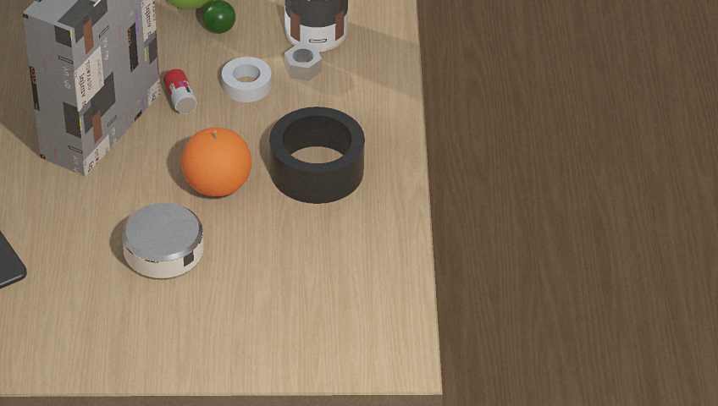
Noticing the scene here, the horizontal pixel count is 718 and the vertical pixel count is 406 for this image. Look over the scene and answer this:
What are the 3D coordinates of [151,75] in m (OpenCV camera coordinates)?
(-0.235, -0.144, 2.337)

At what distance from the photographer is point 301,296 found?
216.2cm

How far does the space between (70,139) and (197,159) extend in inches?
5.74

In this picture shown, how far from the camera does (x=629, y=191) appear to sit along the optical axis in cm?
321.9

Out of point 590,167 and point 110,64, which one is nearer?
point 110,64

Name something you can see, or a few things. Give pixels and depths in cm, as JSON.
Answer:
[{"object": "box", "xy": [89, 74], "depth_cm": 220.1}, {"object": "ball", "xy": [218, 16], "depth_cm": 242.3}]

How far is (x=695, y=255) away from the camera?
10.258 ft

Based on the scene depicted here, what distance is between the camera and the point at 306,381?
208.1 cm

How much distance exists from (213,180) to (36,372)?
29.1cm

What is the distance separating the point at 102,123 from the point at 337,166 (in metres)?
0.265

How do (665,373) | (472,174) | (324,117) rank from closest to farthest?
(324,117) → (665,373) → (472,174)

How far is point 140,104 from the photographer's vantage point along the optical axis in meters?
2.340

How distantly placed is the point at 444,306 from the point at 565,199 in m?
0.297

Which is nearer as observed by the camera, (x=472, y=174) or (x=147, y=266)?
(x=147, y=266)

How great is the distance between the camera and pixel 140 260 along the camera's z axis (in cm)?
215.9

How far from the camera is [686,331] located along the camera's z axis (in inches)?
118.82

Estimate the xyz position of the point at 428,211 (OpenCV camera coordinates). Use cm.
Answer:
(7.5, 0.9, 225.3)

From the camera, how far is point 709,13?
3.523 meters
